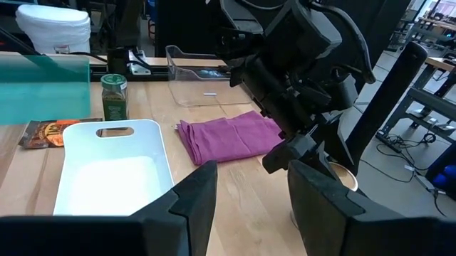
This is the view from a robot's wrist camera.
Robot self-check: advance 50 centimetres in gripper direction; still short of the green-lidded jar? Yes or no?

No

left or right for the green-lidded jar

left

